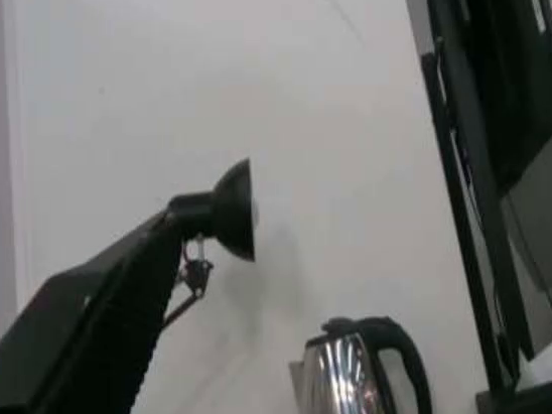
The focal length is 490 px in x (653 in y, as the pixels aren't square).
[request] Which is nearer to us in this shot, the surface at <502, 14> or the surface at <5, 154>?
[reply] the surface at <502, 14>
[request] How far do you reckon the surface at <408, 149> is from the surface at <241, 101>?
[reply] 13.3 in
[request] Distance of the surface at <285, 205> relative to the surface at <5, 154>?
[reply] 24.4 in
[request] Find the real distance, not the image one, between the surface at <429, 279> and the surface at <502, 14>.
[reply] 16.7 in
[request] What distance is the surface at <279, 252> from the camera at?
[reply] 36.2 in
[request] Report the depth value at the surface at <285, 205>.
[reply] 36.5 in
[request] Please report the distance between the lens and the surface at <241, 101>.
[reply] 38.6 in
